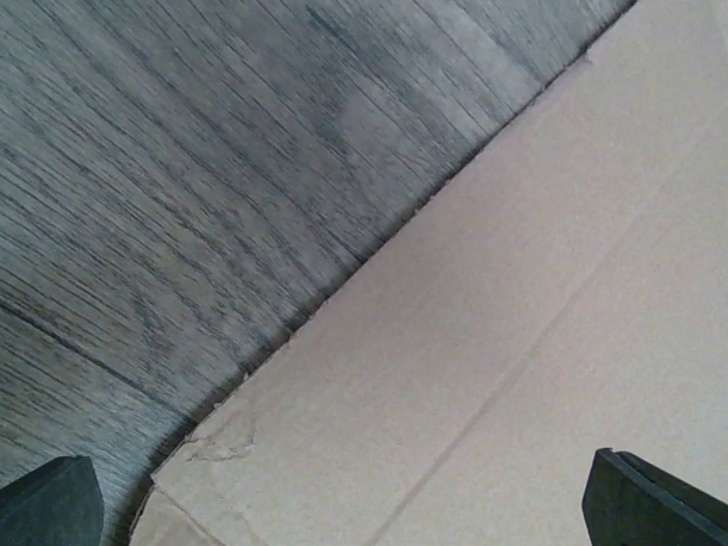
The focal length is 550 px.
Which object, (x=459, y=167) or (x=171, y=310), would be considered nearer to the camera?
(x=171, y=310)

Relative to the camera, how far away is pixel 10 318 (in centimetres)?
10.6

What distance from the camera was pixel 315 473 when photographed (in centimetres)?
14.2

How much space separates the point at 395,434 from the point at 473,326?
0.132 feet

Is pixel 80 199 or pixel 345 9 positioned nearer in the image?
pixel 80 199

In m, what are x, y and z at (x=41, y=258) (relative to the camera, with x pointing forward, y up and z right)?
(0.109, 0.003, -0.066)

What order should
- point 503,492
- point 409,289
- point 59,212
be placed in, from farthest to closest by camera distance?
point 503,492
point 409,289
point 59,212

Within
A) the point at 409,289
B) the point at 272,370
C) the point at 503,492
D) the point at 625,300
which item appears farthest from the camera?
the point at 625,300

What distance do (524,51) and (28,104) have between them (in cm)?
14.0

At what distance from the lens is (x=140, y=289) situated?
0.119 meters

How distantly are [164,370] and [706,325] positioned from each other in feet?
0.708

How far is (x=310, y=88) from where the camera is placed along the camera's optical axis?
138 millimetres

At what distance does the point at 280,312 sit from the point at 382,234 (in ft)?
0.118

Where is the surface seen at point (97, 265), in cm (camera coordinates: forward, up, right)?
(11.5, 0.2, -5.7)

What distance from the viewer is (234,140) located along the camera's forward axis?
12.9cm

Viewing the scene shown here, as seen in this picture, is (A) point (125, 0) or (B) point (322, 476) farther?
(B) point (322, 476)

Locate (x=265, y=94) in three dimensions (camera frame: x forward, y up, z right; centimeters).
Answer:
(13.2, 4.3, -2.4)

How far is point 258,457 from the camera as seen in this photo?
133 mm

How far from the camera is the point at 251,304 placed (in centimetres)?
13.2

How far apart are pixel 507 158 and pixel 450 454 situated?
0.301ft

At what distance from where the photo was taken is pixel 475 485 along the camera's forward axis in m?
0.170

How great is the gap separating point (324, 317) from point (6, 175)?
0.077 m

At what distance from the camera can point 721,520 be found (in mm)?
68
